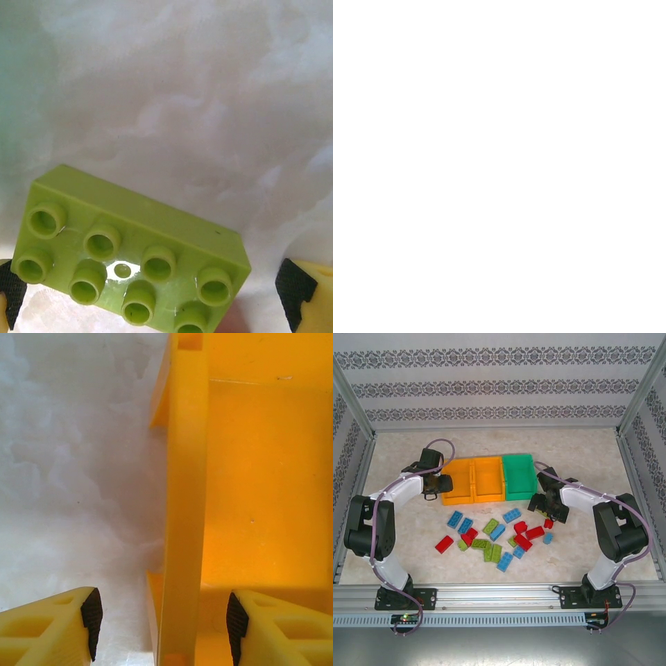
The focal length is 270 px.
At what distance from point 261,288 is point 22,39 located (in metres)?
0.113

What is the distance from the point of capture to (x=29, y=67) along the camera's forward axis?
0.264 ft

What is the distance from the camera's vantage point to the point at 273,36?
0.075 meters

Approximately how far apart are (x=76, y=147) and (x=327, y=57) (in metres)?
0.077

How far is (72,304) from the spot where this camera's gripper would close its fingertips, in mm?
39

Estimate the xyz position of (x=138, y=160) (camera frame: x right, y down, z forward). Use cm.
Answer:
(-0.9, -0.2, 8.7)

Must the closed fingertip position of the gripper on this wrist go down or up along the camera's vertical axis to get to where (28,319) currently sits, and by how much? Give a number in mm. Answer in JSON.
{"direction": "down", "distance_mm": 27}

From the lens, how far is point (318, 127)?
81mm

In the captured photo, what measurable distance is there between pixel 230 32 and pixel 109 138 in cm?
4.6

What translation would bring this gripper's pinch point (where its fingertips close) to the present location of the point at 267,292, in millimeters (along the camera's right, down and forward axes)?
(41, 8, 4)

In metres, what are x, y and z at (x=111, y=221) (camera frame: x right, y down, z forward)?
(-0.015, 0.015, 0.072)

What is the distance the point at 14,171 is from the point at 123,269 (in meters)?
0.051

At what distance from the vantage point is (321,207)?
8.7cm

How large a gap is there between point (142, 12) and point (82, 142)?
4.2 centimetres

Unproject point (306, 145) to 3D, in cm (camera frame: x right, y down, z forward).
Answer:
(4.1, -0.6, 8.2)

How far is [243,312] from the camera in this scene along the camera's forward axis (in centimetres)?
10.0

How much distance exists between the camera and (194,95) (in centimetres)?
8.0

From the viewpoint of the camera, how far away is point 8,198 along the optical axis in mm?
93

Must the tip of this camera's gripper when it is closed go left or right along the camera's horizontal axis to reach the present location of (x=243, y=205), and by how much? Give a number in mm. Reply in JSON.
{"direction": "right", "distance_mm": 30}

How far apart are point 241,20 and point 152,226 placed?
60mm

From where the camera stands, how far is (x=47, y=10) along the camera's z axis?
0.076m

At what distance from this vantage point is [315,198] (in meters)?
0.087

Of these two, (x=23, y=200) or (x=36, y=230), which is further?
(x=23, y=200)
